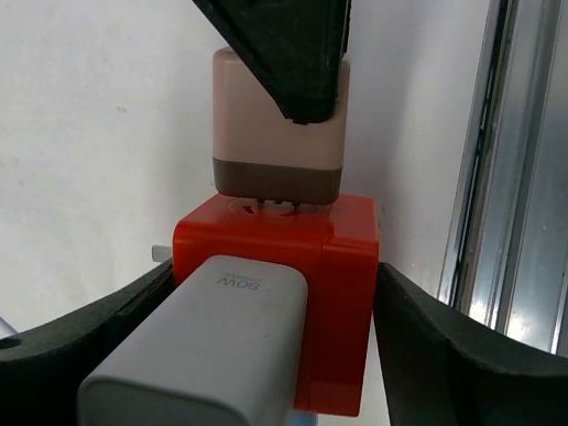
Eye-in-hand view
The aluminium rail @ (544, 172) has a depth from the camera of 19.8 cm.
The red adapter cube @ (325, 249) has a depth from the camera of 11.7 cm.
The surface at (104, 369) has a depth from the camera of 7.2 cm.
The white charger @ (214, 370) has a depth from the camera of 7.4 cm.
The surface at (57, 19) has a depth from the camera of 24.5 cm.
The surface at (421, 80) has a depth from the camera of 21.1 cm.
